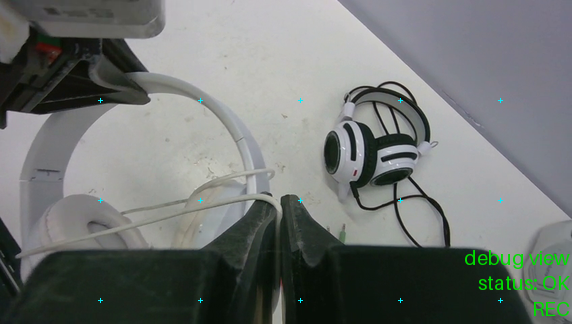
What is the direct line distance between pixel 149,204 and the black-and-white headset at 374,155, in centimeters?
33.4 centimeters
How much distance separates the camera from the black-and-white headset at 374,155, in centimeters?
40.6 centimeters
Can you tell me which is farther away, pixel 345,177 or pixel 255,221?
pixel 345,177
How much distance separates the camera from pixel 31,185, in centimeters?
21.9 centimeters
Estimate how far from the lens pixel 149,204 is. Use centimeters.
43.4 centimeters
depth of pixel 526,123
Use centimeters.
49.6 centimeters
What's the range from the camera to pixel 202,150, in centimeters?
47.3 centimeters
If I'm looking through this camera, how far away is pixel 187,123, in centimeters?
48.5 centimeters
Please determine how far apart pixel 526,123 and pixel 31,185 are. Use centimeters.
67.2 centimeters
